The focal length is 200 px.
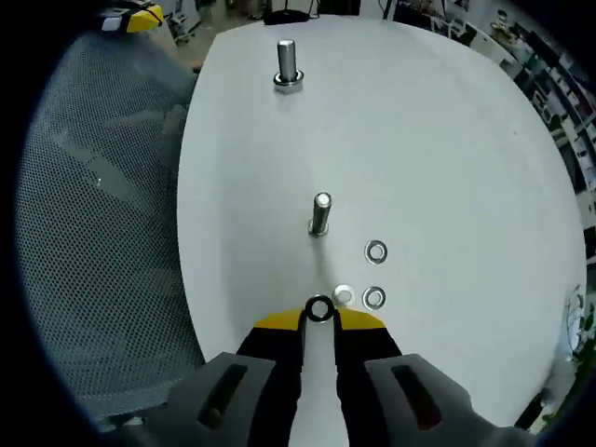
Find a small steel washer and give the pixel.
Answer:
[320,308]

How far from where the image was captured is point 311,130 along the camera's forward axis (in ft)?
0.618

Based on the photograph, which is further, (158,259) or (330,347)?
(158,259)

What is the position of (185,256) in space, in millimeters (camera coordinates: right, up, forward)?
(-118, -31, 157)

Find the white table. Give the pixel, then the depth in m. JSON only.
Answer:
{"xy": [419, 130], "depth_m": 0.193}

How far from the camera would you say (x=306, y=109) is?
19.7 centimetres

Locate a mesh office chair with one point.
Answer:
(102, 214)

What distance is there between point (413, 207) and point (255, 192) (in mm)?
147

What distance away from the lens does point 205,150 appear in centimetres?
18.5

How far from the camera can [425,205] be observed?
17.0 centimetres

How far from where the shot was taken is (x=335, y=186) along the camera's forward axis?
17.3 cm

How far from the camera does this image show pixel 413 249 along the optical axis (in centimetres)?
16.0

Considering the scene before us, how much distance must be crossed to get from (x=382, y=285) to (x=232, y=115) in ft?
0.797

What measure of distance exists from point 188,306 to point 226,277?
5.9 cm

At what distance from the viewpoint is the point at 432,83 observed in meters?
0.225

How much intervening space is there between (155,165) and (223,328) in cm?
20.8

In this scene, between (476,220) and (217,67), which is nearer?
(476,220)

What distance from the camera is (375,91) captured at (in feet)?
0.682

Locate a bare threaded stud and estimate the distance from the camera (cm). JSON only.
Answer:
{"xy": [320, 214], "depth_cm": 12.0}

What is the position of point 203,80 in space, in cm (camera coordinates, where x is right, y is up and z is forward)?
(-17.8, 23.6, 22.5)
